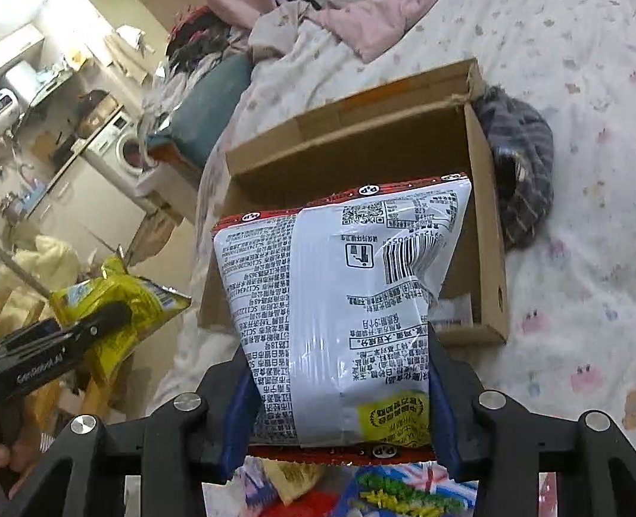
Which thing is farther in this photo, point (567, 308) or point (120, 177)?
point (120, 177)

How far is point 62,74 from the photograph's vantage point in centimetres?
232.0

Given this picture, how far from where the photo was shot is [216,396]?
0.086 metres

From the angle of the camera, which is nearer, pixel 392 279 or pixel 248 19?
pixel 392 279

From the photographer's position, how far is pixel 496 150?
1.007ft

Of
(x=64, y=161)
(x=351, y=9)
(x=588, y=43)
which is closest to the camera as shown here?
(x=588, y=43)

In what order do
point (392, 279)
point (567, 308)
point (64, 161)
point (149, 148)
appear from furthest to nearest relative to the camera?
point (64, 161) > point (149, 148) > point (567, 308) > point (392, 279)

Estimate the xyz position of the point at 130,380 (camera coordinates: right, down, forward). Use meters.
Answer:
(-0.905, 0.593, 1.538)

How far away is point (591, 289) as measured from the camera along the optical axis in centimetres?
23.4

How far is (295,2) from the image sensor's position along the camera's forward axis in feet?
3.029

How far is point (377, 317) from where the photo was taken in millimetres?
100

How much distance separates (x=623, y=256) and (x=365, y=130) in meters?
0.253

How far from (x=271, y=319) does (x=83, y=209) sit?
2813mm

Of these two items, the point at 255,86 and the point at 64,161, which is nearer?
the point at 255,86

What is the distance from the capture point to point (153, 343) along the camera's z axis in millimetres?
1600

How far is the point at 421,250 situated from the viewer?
107 mm

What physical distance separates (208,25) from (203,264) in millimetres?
847

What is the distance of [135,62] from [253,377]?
11.068 feet

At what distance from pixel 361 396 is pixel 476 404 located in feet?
0.102

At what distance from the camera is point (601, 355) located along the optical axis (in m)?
0.199

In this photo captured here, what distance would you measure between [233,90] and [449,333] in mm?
795

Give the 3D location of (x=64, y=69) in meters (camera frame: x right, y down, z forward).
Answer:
(-2.272, -1.604, 2.329)

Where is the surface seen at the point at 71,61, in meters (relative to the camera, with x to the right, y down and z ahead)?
(-2.182, -1.651, 2.305)
